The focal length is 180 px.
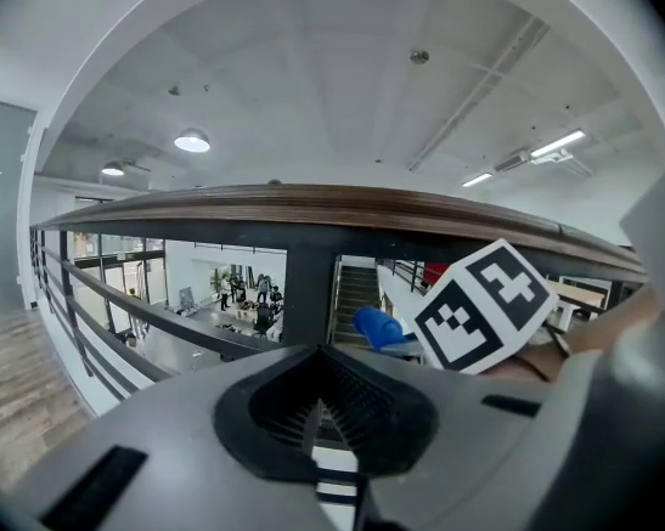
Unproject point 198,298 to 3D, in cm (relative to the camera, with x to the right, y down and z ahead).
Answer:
(-618.7, 163.2, 726.1)

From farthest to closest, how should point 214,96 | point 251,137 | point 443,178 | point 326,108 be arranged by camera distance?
1. point 443,178
2. point 251,137
3. point 326,108
4. point 214,96

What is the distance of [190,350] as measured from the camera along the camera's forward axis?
4375 millimetres

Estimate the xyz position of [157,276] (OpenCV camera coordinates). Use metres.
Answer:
(-6.654, 0.538, 5.270)

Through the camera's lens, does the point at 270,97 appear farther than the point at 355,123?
No

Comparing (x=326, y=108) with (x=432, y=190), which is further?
(x=432, y=190)

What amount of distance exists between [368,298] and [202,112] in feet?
20.525

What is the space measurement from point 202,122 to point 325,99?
2823 millimetres

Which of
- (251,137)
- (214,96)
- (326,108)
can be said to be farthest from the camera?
(251,137)

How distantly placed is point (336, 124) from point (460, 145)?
309.5cm

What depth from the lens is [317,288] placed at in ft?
0.740

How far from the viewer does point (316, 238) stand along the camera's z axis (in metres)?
0.212

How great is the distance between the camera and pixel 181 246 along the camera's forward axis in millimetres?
6162

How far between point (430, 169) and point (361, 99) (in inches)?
143.74

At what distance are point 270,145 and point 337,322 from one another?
5.379m

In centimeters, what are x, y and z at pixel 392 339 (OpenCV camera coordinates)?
(8.4, 10.5, 24.7)

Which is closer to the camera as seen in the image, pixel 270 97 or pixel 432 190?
pixel 270 97

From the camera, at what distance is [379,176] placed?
18.638ft

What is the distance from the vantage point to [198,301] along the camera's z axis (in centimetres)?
724.2

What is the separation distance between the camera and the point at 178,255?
19.798 ft

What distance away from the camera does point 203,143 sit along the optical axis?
1.838 metres

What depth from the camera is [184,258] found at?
635.8 centimetres

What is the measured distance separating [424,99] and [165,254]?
29.879 ft
